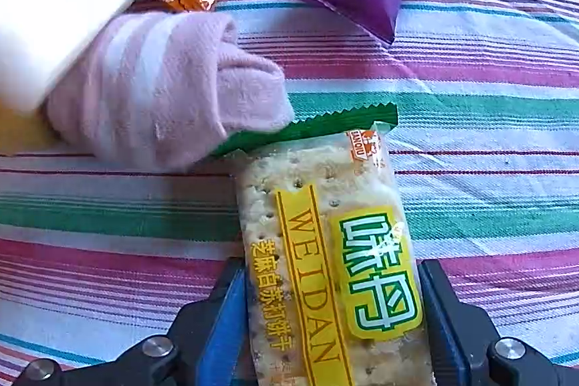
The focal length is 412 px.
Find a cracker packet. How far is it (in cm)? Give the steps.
Pixel: (334, 294)
Endpoints: (248, 309), (417, 275)
Span in pixels = √((417 - 248)² + (309 - 275)²) = 172 px
Actual span ≈ 4.6 cm
Distance = focal length · actual span / span in pixels = 412 · 4.6 / 172 = 11.0 cm
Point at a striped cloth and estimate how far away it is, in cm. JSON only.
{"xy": [534, 160], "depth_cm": 14.1}
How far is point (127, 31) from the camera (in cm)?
11.4
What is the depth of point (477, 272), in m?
0.125
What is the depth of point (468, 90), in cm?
15.3
